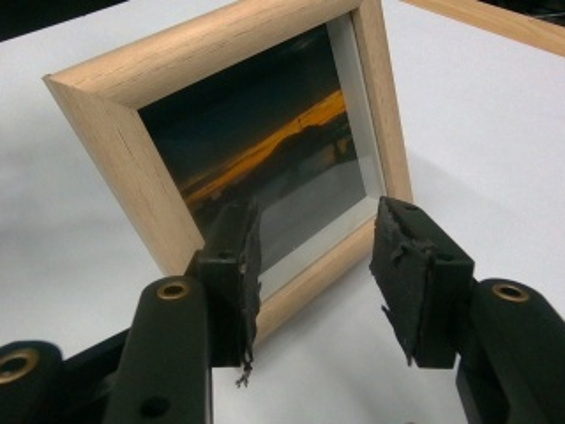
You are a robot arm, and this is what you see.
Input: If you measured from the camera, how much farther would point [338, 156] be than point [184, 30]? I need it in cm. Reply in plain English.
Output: Relative to the camera, point [338, 156] is deeper than point [184, 30] by 5.1 centimetres.
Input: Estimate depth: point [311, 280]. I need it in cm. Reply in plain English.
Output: From the look of it, point [311, 280] is 16.0 centimetres from the camera.
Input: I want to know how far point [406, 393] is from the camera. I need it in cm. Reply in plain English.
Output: The camera is separated from point [406, 393] by 15.5 centimetres.
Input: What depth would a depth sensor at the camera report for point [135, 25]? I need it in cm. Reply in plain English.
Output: The photo places point [135, 25] at a depth of 38.5 centimetres.
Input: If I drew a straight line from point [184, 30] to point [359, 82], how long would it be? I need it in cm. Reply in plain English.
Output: The distance from point [184, 30] to point [359, 82] is 7.5 centimetres.
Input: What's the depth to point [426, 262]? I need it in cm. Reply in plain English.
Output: From where the picture was taken, point [426, 262] is about 7.2 centimetres away.
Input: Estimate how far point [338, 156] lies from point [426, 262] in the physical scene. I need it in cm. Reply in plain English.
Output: The real-world distance between point [426, 262] and point [338, 156] is approximately 10.3 centimetres.
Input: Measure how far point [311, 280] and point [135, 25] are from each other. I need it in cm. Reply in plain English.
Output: Measured in 3D, the distance from point [311, 280] to point [135, 25] is 35.2 centimetres.
